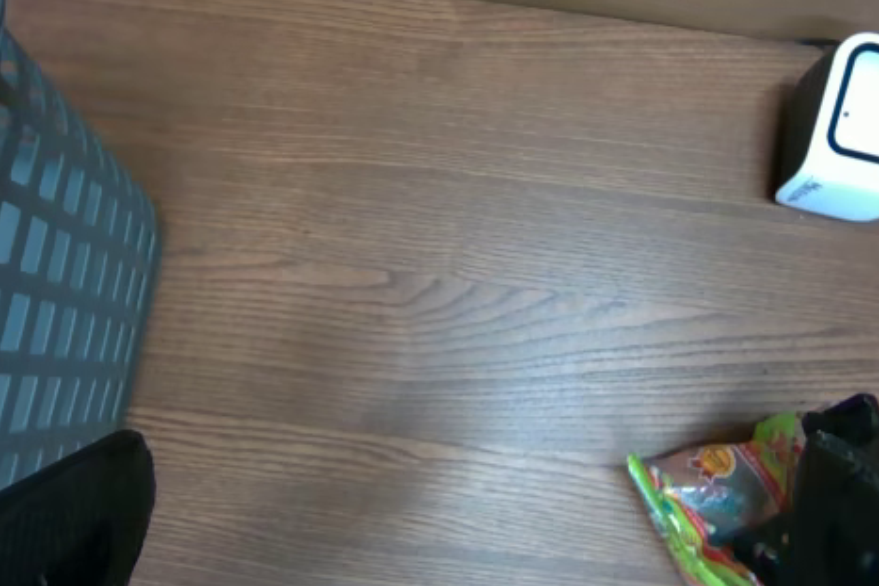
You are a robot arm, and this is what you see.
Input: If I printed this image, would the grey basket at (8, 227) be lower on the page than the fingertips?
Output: No.
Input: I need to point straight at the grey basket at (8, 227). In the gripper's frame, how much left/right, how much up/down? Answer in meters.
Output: 0.207 m left, 0.039 m down.
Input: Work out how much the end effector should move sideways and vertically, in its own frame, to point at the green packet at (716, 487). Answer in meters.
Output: 0.172 m right, 0.258 m down.
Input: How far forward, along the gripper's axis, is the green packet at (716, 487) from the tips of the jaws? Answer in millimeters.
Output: Approximately 234 mm.
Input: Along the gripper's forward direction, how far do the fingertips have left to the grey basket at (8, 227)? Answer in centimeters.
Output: Approximately 17.9 cm.
